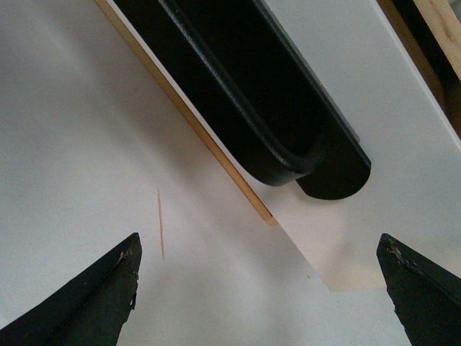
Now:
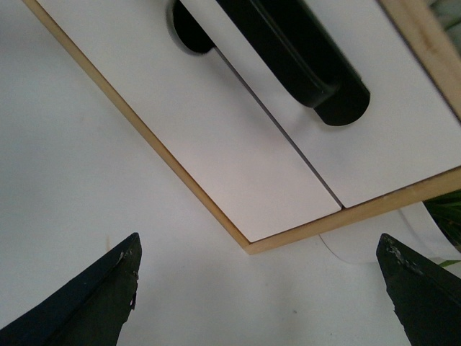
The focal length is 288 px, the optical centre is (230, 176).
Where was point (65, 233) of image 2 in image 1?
[121, 188]
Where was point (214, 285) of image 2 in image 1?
[240, 248]
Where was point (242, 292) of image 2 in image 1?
[264, 257]
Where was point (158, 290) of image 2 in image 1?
[195, 245]
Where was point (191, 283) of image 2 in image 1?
[222, 244]
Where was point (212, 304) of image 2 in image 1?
[239, 264]
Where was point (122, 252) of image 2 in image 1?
on the gripper
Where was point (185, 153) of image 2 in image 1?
hidden
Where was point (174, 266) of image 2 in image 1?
[208, 227]
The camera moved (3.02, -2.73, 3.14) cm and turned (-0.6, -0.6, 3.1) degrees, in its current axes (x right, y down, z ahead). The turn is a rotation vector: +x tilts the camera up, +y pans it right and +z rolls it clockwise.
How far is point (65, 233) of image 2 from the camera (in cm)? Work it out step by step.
Match in image 1: (121, 188)
Lens distortion: small
With the camera's turn undone = (121, 188) rotated by (0.6, 0.6, -3.1) degrees = (125, 191)
Parallax in x = 125 − 65 = 60 px
Pixels from centre = 125 − 230 = -105 px
Depth = (focal length × move right − pixels from centre × move ahead) ÷ parallax = (288 × 3.02 − (-105) × 3.14) ÷ 60 = (869.76 − (-329.7)) ÷ 60 = 1199.46 ÷ 60 = 20.0 cm
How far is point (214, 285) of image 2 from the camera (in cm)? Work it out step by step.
Match in image 1: (240, 248)
Lens distortion: small
With the camera's turn undone = (240, 248) rotated by (0.6, 0.6, -3.1) degrees = (247, 244)
Parallax in y = 244 − 285 = -41 px
Pixels from centre = 244 − 176 = 68 px
Depth = (focal length × move down − pixels from centre × move ahead) ÷ parallax = (288 × (-2.73) − 68 × 3.14) ÷ (-41) = (-786.24 − 213.52) ÷ (-41) = -999.76 ÷ (-41) = 24.4 cm
